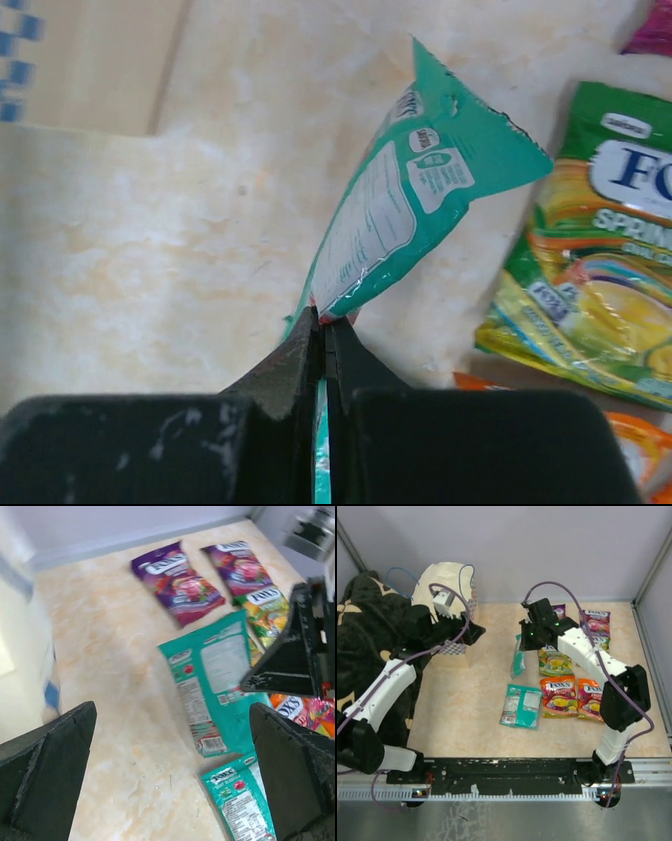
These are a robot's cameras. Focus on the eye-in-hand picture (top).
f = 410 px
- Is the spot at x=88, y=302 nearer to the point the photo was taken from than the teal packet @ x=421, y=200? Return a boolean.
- false
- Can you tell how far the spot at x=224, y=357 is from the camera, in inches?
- about 13.7 inches
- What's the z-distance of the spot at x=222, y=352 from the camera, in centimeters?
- about 34.9 centimeters
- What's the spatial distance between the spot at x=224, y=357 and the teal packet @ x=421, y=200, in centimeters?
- about 28.0 centimeters
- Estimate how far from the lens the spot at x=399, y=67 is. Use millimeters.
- about 264 millimeters
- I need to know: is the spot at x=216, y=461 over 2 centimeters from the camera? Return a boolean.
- true
